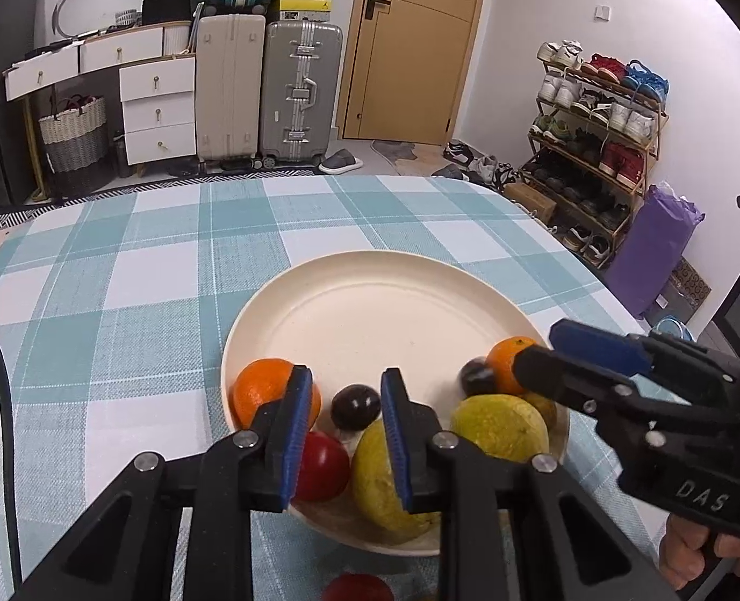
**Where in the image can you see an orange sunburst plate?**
I'd need a view that shows the orange sunburst plate, and this one doesn't.

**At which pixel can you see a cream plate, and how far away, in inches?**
(382, 298), 10.7 in

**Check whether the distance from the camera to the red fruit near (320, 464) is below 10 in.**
Yes.

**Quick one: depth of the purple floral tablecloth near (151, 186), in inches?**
This image doesn't seem to have a purple floral tablecloth in it.

